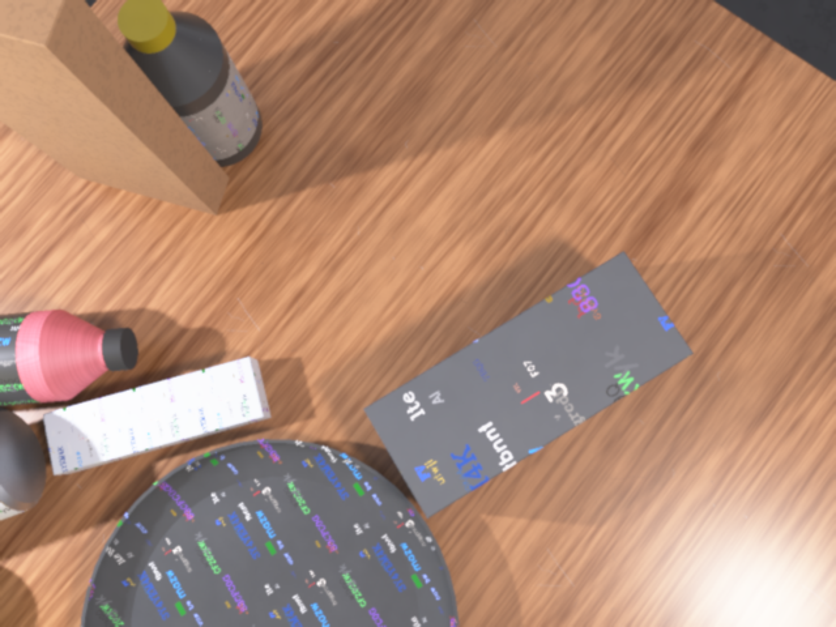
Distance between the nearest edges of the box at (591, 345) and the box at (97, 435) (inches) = 3
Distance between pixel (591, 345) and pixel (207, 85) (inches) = 12
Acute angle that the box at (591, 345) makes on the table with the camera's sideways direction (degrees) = 31
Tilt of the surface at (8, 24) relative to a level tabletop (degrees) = 0
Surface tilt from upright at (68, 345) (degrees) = 57
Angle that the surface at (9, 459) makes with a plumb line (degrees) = 0
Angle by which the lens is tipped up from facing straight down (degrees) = 10
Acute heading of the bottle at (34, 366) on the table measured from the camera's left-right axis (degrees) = 5
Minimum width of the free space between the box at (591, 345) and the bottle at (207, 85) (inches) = 9
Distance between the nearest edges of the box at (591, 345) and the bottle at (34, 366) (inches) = 7
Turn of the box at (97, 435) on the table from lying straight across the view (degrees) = 15
